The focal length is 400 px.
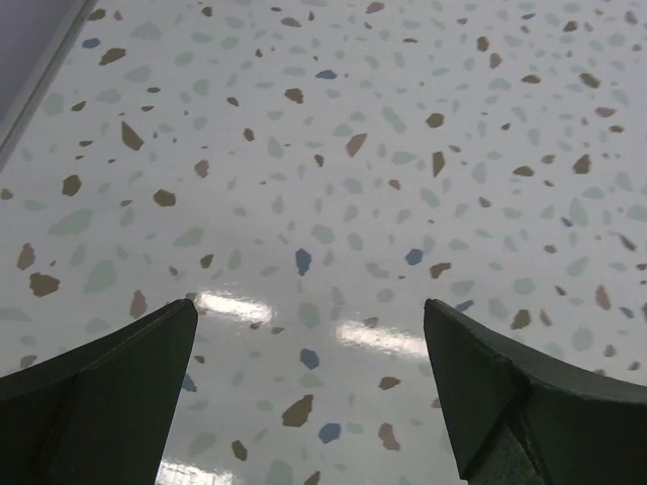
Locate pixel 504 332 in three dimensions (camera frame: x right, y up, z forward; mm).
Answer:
(133, -66, 297)

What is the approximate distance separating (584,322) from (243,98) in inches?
13.43

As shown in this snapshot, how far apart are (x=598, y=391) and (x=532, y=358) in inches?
0.88

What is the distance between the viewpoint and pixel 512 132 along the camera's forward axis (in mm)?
361

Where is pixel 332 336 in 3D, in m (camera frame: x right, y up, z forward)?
(0.001, -0.066, 0.288)

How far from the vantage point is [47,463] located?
0.070 meters

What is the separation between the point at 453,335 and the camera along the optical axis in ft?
0.388

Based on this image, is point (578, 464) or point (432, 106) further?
point (432, 106)

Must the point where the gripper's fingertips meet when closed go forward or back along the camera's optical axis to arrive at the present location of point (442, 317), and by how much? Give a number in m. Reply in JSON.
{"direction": "back", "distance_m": 0.019}

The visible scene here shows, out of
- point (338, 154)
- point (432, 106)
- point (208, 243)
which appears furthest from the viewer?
point (432, 106)

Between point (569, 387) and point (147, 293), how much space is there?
0.281 metres

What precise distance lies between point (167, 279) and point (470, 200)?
9.94 inches

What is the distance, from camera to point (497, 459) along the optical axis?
88 millimetres

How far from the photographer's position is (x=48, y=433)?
7.0cm

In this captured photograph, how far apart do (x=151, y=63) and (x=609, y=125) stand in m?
0.435

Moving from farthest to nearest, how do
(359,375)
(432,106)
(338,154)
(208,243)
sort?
(432,106) → (338,154) → (208,243) → (359,375)

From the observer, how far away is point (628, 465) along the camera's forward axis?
2.13 inches

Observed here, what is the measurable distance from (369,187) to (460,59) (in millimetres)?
175

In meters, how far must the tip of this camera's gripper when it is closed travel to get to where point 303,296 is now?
0.149

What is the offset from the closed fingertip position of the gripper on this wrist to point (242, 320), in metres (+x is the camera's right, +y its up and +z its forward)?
(-0.056, -0.030, 0.138)

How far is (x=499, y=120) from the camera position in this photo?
36.5 cm

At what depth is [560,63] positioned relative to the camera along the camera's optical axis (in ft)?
1.296

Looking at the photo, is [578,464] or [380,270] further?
[380,270]

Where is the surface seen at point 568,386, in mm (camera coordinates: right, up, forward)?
(44, -26, 72)

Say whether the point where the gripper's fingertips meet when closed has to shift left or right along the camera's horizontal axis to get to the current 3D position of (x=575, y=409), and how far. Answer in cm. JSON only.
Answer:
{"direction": "right", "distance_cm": 4.7}

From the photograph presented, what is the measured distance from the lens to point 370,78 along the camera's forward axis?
0.371 meters

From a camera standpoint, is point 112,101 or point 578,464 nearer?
point 578,464
